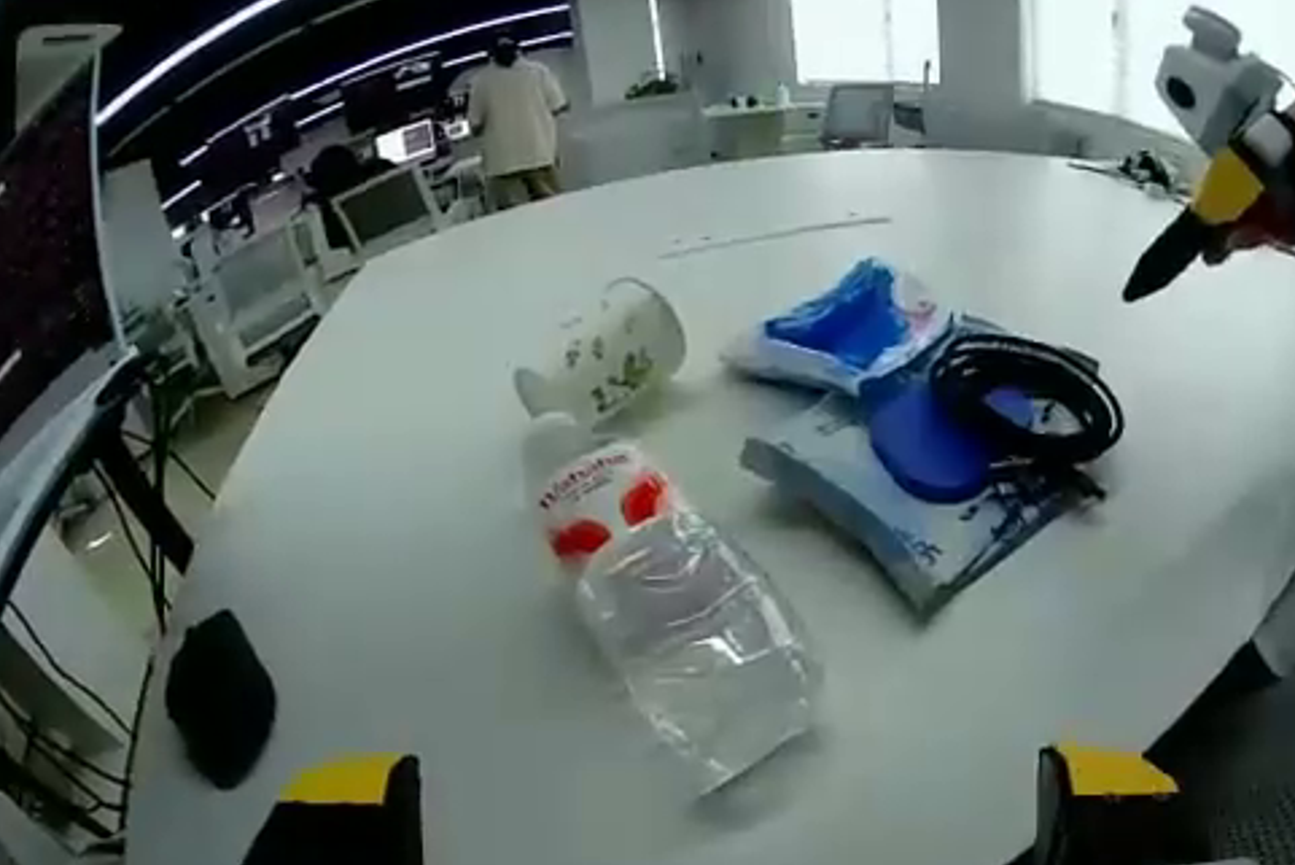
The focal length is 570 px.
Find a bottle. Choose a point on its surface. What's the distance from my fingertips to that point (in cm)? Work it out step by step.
Where the fingertips would meet: at (718, 728), depth ≈ 12.4 cm
Bottle: at (701, 637), depth ≈ 16.3 cm
Forward = object depth − fingertip depth = 16.3 − 12.4 = 3.9 cm
Right of the fingertips ≈ -0.6 cm
Down from the fingertips ≈ -1.3 cm
Distance = √(forward² + right² + down²) = √(3.9² + (-0.6)² + (-1.3)²) = 4.2 cm
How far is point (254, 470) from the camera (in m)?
0.34
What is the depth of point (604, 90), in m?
4.47
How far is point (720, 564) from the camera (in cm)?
17.4
